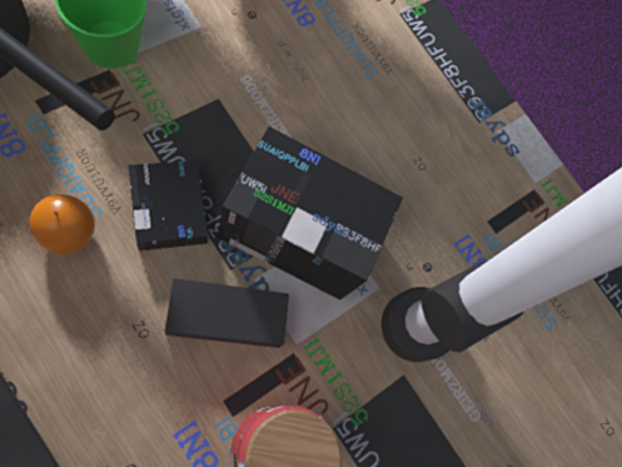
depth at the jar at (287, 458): 43.6 cm
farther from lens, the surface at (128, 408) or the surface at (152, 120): the surface at (152, 120)
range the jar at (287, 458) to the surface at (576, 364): 40.8 cm
